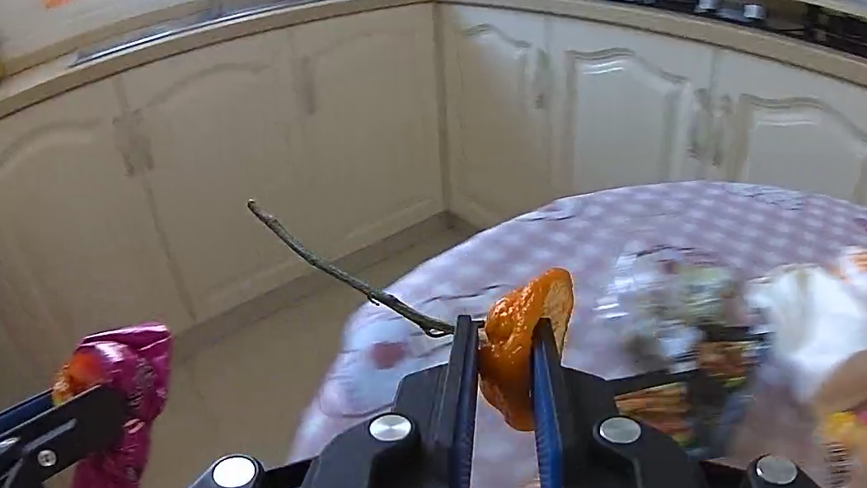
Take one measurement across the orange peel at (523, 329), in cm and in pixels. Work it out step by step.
Actual span ≈ 3.6 cm
Endpoints: (497, 410), (544, 270)
Span in the image = sqrt((544 - 497)^2 + (410 - 270)^2) = 148 px
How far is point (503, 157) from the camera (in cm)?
137.1
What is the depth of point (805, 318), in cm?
23.4
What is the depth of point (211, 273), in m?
1.13
